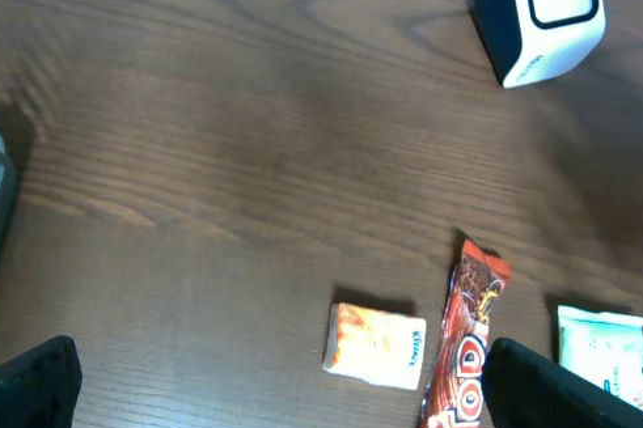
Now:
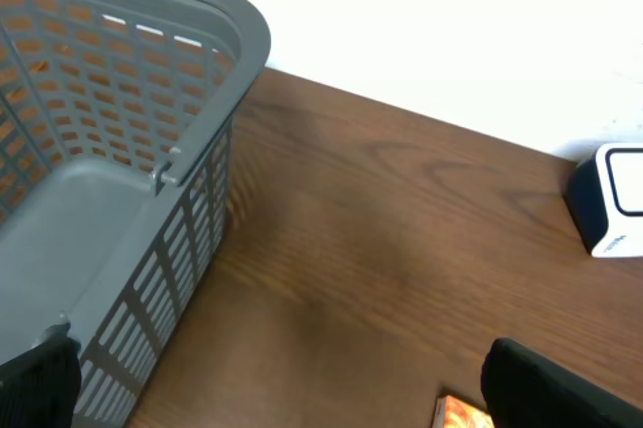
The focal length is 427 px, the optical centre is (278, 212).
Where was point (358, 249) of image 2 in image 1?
[215, 136]
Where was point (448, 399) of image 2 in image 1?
[341, 308]
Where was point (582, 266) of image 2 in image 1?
[491, 102]
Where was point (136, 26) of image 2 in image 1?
out of view
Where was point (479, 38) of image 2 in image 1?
out of view
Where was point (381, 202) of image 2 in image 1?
[239, 63]
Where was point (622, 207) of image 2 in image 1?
[539, 18]
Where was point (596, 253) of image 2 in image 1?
[508, 83]
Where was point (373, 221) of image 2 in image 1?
[231, 93]
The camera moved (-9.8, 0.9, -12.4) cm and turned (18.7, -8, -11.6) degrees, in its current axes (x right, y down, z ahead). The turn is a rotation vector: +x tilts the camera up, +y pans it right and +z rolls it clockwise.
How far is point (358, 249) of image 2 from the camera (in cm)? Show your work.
In image 1: (215, 136)
Lens distortion: small
Corrected for the turn = (215, 136) rotated by (-18.7, 8, 11.6) degrees = (278, 271)
Parallax in x = 278 − 358 = -80 px
Pixels from centre = 278 − 278 = 0 px
Depth = (focal length × move right − pixels from centre × move ahead) ÷ parallax = (427 × (-9.8) − 0 × (-12.4)) ÷ (-80) = (-4184.6 − 0) ÷ (-80) = -4184.6 ÷ (-80) = 52.3 cm
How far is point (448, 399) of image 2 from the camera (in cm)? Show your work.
In image 1: (341, 308)
Lens distortion: small
Corrected for the turn = (341, 308) rotated by (-18.7, 8, 11.6) degrees = (378, 498)
Parallax in y = 498 − 399 = 99 px
Pixels from centre = 498 − 212 = 286 px
Depth = (focal length × move down − pixels from centre × move ahead) ÷ parallax = (427 × 0.9 − 286 × (-12.4)) ÷ 99 = (384.3 − (-3546.4)) ÷ 99 = 3930.7 ÷ 99 = 39.7 cm
